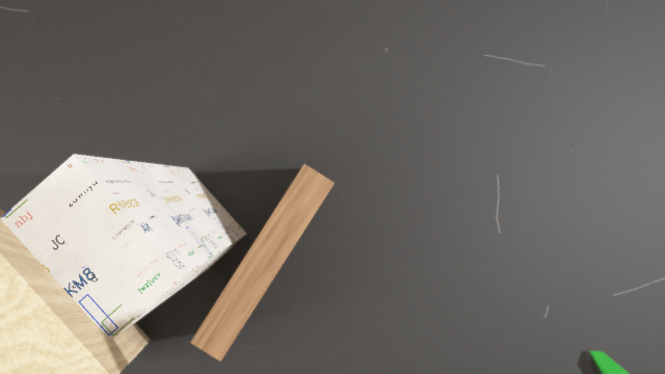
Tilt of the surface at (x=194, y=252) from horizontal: 90°
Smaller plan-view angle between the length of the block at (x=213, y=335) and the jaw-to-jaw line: 55°
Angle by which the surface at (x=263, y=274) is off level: 0°
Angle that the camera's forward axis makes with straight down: 1°
